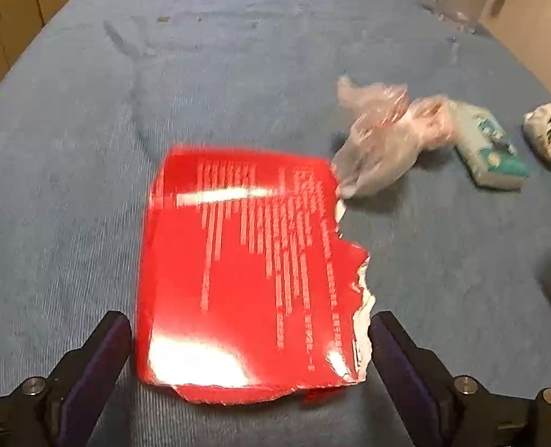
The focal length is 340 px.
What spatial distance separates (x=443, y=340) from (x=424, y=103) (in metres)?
0.14

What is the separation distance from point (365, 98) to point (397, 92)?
0.062 ft

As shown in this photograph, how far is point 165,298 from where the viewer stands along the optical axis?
4.32 inches

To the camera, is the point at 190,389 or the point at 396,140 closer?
the point at 190,389

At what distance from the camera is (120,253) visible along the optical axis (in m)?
0.14

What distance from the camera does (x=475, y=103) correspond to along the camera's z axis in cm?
27.8

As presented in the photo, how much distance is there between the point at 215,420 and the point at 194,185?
9.5 centimetres

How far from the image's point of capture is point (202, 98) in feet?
0.70

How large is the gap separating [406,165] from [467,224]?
0.06 m

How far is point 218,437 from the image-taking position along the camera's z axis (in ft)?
0.35

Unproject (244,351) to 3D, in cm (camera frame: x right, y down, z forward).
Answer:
(-1.0, 4.1, 10.3)

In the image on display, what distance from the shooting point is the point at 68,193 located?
0.511ft

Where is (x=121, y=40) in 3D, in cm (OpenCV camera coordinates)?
(-13.8, -16.9, 25.2)

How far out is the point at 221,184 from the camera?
5.51 inches

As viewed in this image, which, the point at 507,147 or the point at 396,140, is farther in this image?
the point at 507,147

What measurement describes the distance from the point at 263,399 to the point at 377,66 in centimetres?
28.6

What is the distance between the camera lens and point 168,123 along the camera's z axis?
0.20m

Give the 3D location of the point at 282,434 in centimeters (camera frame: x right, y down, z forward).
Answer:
(0.4, 8.0, 11.0)

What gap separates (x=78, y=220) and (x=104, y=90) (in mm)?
115

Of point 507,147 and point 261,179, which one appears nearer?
point 261,179

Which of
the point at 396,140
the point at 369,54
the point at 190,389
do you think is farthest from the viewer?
the point at 369,54

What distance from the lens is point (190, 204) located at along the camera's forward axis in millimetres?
133

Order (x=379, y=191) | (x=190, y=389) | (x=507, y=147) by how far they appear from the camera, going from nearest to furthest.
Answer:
(x=190, y=389), (x=379, y=191), (x=507, y=147)
